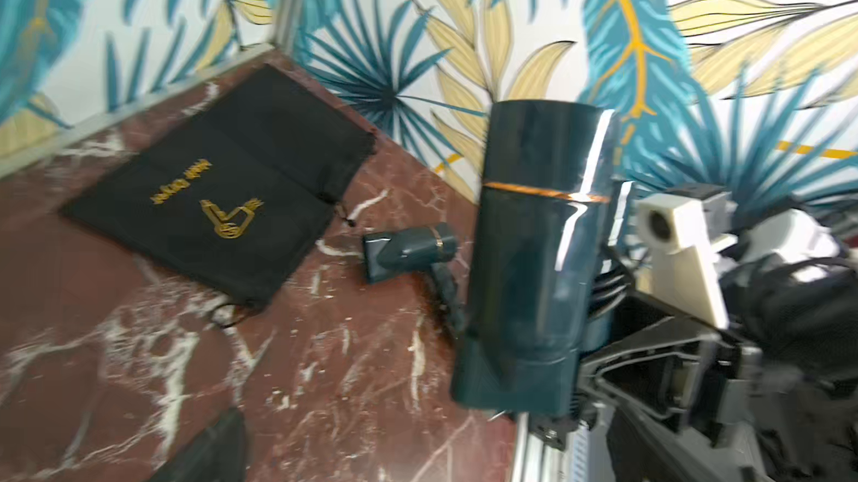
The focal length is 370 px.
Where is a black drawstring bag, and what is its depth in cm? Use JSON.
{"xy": [223, 200], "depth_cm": 51.3}
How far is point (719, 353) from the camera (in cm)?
22.5
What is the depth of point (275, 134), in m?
0.608
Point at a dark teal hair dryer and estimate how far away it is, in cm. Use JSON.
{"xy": [551, 141], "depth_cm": 16.7}
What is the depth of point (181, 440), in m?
0.363
